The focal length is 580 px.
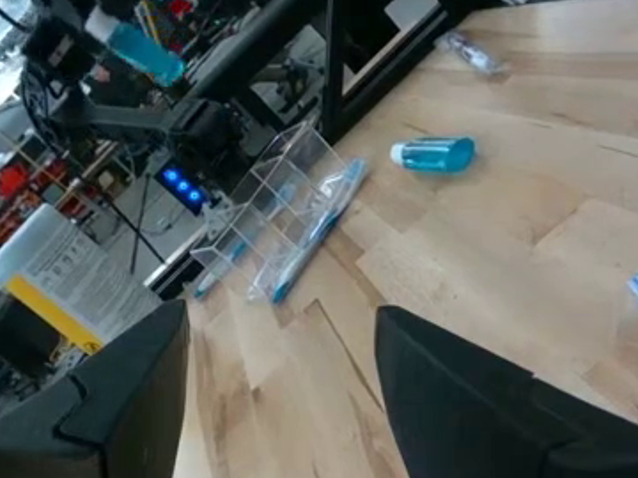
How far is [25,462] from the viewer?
0.039 m

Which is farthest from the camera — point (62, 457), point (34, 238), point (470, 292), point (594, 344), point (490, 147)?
point (34, 238)

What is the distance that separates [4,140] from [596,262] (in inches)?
161.42

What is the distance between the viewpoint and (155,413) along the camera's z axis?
3.00 inches

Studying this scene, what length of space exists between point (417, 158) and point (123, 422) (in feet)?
1.190

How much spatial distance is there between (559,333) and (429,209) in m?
0.125

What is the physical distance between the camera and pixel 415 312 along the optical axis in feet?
1.031

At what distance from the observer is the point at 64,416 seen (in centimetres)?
6.1

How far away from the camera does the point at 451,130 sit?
40.2 cm

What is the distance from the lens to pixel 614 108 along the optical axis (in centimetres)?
31.5

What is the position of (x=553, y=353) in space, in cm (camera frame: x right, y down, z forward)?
(9.4, 4.6, 25.1)

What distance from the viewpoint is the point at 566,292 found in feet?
0.869

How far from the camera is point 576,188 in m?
0.298

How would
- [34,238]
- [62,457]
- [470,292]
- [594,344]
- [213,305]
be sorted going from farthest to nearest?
[34,238] → [213,305] → [470,292] → [594,344] → [62,457]

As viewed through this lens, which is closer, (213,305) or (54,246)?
(213,305)

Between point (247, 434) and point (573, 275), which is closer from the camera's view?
point (573, 275)

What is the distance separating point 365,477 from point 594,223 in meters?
0.154

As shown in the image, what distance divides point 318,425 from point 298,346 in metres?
0.062

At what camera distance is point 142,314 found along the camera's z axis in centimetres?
65.9

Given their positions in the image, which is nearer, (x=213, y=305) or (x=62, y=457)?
(x=62, y=457)

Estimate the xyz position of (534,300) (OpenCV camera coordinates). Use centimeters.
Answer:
(9.4, 2.7, 27.3)

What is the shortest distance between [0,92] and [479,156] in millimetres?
4027

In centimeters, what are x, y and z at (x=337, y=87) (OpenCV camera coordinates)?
(1.8, -16.9, 64.8)
